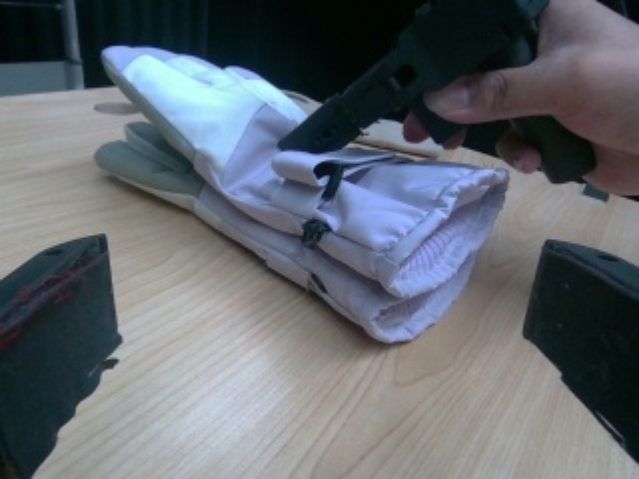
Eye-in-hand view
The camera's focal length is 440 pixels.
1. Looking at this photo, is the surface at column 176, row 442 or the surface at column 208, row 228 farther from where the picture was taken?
the surface at column 208, row 228
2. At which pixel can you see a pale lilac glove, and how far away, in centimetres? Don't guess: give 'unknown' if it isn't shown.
column 306, row 200, 20.2cm
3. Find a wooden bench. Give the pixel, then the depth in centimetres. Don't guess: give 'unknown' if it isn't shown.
column 6, row 188, 25.8cm
